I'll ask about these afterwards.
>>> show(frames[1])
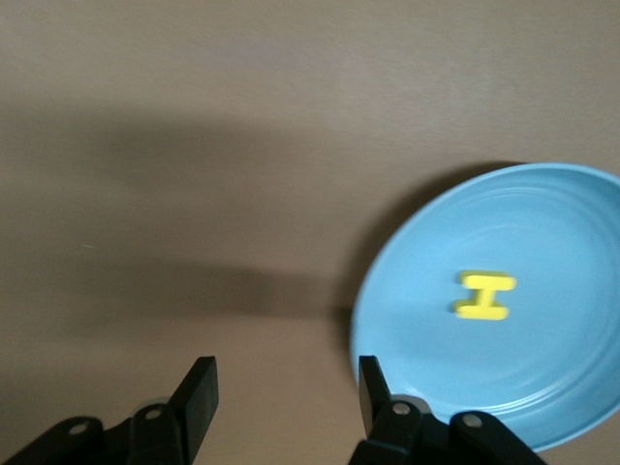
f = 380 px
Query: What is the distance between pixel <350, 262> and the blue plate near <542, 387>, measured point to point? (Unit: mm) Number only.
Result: 164
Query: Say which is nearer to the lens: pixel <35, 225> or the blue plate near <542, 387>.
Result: pixel <35, 225>
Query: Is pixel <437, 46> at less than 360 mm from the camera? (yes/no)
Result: Yes
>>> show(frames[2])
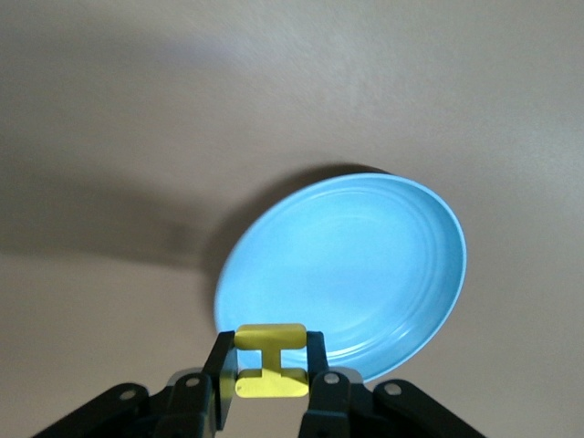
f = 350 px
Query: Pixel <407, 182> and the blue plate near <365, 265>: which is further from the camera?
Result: blue plate near <365, 265>
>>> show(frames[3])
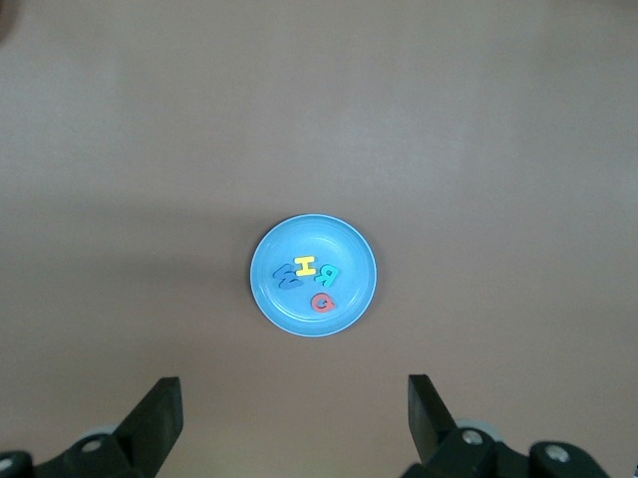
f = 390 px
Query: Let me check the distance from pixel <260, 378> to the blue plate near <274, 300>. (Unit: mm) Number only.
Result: 144
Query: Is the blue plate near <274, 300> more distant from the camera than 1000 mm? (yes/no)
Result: No
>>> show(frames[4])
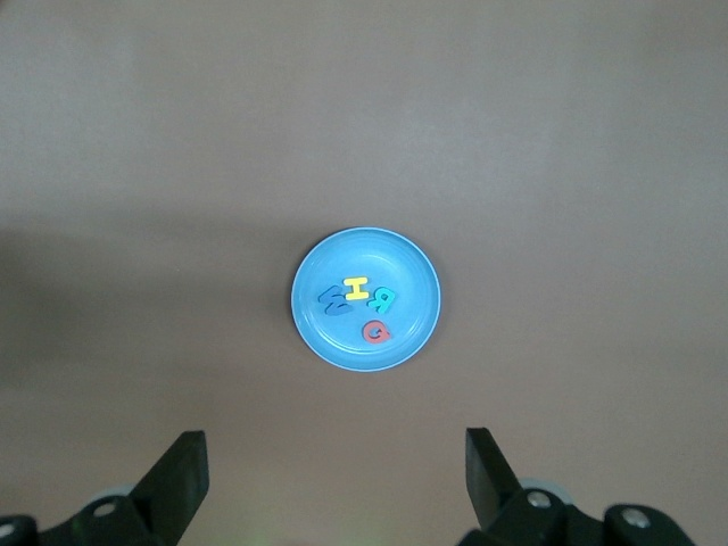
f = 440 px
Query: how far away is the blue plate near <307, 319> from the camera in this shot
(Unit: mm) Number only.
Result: 596
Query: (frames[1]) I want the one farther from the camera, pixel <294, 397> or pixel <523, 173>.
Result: pixel <294, 397>
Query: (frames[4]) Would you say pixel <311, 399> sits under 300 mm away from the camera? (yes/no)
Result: No
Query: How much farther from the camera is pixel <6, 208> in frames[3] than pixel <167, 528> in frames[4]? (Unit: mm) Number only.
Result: 478
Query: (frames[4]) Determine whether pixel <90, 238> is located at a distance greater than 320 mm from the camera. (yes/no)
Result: Yes
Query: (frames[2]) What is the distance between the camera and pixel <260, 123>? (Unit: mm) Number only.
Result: 219
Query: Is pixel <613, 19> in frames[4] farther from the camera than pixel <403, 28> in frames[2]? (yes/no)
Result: Yes
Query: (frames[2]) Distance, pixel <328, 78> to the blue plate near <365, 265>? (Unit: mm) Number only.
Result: 142
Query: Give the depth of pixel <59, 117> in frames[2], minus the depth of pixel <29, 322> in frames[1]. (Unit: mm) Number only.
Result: -36
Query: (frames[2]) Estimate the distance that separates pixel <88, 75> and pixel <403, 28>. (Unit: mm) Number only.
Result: 184
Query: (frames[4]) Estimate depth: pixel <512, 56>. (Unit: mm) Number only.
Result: 546
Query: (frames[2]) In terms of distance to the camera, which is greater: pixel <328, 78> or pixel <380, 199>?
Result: pixel <380, 199>
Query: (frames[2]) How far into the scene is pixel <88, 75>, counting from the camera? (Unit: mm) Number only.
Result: 187
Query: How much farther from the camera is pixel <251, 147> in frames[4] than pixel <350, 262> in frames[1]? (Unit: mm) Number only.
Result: 337
